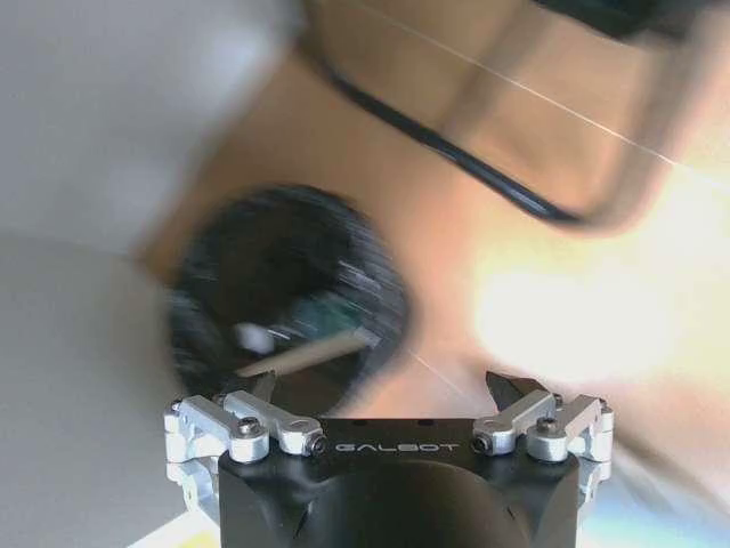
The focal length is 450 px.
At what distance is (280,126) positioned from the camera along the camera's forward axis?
87.4 cm

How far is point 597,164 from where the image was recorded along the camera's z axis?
2.292 feet
